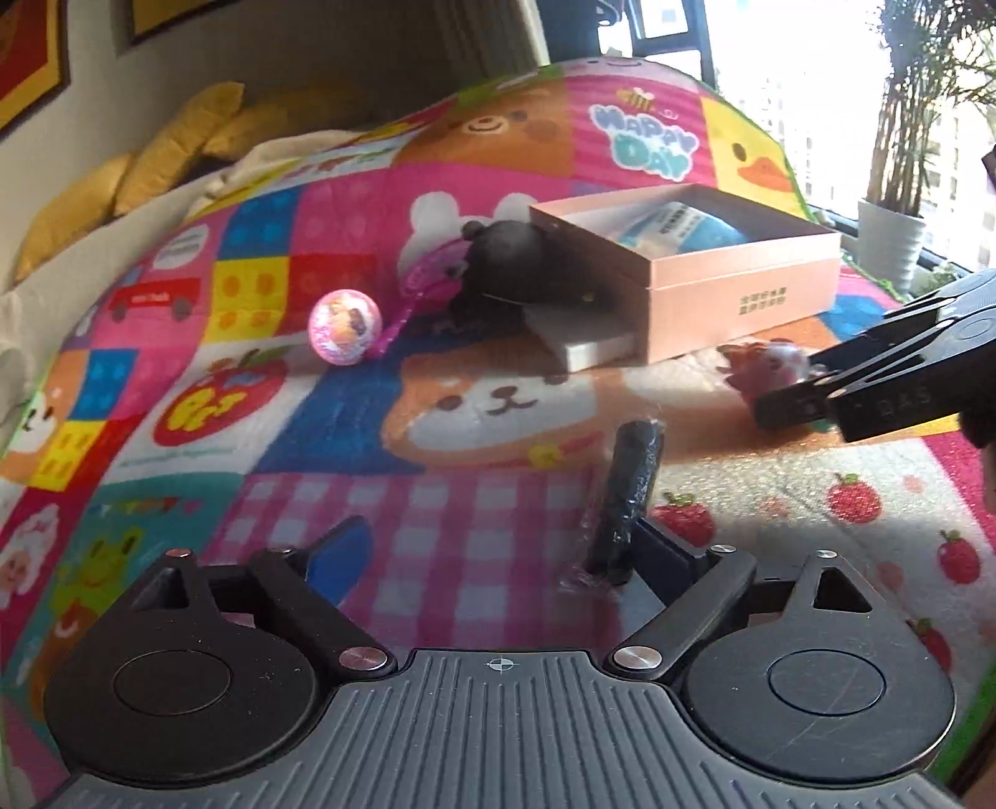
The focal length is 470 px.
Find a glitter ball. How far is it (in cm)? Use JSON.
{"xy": [344, 324], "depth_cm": 31.6}
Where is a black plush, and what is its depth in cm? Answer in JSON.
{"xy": [511, 262], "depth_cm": 31.4}
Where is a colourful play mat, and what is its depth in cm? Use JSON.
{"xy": [249, 436], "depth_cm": 26.7}
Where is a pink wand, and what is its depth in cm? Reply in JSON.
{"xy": [430, 280], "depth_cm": 40.3}
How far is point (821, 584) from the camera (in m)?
0.075
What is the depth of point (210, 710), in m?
0.043
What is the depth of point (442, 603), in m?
0.159
